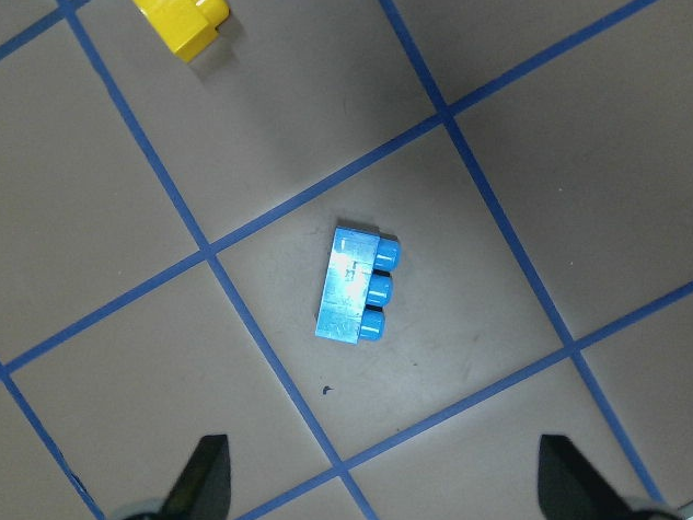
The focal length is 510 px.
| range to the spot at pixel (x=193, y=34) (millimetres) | 404 |
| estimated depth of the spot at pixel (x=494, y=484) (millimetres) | 474 |
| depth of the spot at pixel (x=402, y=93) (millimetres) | 432 |
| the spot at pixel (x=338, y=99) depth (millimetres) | 435 |
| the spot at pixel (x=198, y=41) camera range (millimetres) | 416 |
